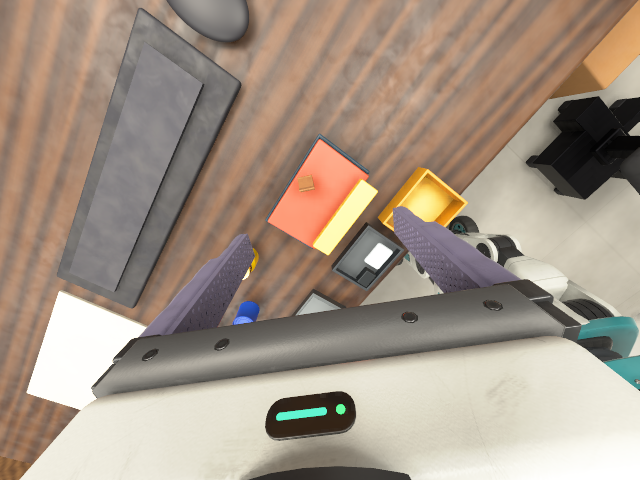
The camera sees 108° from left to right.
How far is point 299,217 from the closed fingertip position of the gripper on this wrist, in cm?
25.8

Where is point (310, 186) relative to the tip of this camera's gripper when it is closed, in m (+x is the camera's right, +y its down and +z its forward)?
(-0.017, -0.086, 0.190)

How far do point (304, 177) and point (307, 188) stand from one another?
1.81 inches

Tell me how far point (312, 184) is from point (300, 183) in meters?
0.024

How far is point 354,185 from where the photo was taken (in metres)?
0.441

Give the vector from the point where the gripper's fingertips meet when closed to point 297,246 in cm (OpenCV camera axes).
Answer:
(-5.5, 2.2, 34.8)

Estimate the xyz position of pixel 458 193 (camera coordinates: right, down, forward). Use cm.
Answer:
(31.0, -10.4, 51.8)

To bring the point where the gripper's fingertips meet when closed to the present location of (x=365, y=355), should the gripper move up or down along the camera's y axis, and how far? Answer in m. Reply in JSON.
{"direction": "down", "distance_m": 0.036}

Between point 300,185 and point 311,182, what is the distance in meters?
0.020

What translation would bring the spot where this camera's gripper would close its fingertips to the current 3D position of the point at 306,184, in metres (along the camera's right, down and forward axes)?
(-0.025, -0.091, 0.199)

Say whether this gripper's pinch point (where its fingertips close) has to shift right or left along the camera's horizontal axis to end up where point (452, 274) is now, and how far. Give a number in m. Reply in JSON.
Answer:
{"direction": "right", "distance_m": 0.063}

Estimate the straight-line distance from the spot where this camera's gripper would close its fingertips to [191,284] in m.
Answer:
0.110

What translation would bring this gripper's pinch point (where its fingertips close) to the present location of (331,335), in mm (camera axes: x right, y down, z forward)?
(2, 34, -140)

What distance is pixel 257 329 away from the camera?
0.250 feet

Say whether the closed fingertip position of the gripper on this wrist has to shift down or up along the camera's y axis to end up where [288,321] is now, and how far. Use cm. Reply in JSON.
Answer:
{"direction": "down", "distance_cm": 3.3}

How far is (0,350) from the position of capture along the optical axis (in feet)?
2.142

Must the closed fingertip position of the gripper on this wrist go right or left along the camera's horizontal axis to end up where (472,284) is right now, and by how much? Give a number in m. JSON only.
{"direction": "right", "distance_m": 0.062}

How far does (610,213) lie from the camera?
136.9 centimetres

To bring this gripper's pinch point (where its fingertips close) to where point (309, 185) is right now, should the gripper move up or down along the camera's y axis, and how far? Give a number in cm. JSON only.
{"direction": "up", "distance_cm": 8.9}

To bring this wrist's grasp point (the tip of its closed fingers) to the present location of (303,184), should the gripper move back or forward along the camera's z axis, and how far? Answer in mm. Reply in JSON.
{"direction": "forward", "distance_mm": 200}
